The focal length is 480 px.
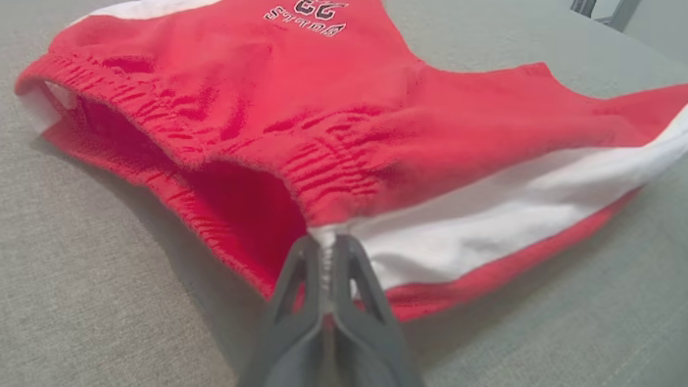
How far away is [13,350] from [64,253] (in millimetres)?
41

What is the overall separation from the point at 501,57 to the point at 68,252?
1.147 feet

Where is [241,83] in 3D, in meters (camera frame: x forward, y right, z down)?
(0.252, -0.053, -0.057)

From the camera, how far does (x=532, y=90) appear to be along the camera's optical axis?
322mm

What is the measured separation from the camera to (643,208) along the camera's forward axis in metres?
0.294

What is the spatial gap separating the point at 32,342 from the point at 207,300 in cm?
5.8

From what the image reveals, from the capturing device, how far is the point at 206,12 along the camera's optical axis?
0.327 meters

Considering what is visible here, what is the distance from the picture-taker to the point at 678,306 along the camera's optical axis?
0.253m

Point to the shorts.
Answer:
(337,96)

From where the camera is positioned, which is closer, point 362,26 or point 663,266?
point 663,266

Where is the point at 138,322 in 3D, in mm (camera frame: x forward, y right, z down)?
(168, -73, 46)

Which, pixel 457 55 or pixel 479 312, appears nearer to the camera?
pixel 479 312

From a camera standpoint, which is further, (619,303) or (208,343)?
(619,303)

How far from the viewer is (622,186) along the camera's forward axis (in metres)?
0.192

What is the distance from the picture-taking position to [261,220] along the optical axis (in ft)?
0.563

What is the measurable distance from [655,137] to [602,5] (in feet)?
4.612

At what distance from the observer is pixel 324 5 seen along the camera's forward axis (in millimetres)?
376

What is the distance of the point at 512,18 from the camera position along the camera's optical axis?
19.50 inches
